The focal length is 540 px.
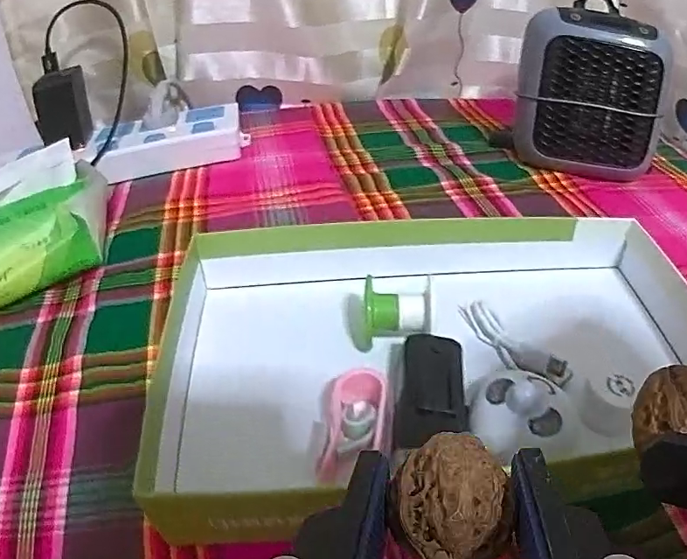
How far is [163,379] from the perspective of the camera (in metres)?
0.198

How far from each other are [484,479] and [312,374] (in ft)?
0.465

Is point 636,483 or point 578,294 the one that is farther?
point 578,294

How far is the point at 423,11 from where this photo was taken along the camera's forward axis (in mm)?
457

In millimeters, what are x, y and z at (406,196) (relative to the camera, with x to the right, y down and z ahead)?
(42, -57, 362)

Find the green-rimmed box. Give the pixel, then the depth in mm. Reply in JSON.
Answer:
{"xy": [239, 513], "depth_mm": 156}

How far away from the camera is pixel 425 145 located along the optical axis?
0.429m

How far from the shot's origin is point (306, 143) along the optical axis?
17.43 inches

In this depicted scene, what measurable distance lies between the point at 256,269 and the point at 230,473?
4.46 inches

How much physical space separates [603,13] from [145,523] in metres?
0.418

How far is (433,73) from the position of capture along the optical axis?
0.521 m

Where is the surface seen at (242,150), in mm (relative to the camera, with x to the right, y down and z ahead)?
(-87, -109, 441)

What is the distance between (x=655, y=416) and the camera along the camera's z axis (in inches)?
4.40

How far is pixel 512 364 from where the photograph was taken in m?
0.228

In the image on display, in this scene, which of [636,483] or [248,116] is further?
[248,116]

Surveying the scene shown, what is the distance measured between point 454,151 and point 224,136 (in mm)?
186

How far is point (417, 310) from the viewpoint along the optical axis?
22.8 cm

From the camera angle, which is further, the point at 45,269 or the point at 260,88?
the point at 260,88
